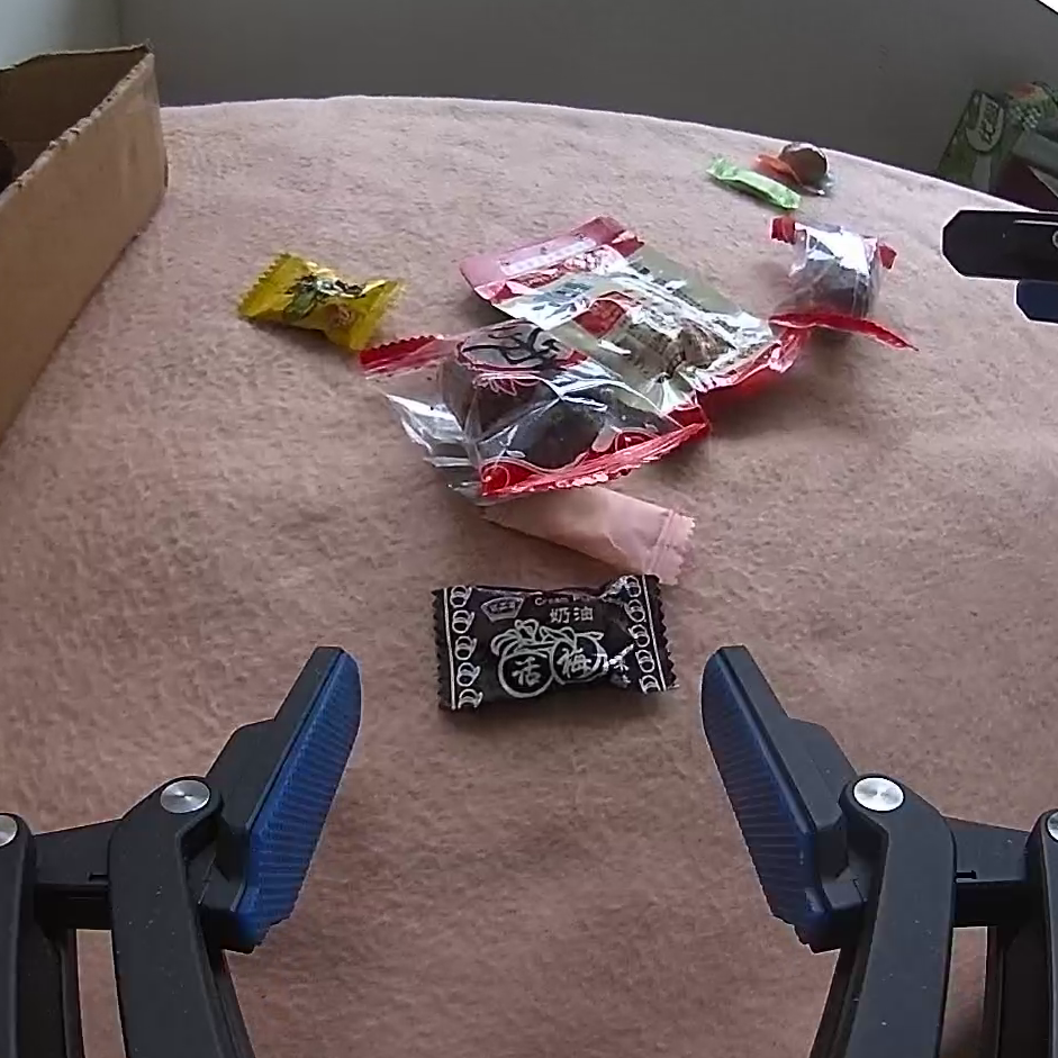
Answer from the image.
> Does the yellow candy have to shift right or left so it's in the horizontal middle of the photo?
right
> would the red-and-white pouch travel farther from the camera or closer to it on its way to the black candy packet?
closer
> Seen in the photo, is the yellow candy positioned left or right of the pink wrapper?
left
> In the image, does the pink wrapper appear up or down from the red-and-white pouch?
down
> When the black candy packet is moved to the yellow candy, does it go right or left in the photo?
left
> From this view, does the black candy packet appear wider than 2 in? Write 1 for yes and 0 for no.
0
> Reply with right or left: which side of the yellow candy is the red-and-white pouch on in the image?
right
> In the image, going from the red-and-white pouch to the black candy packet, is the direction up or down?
down
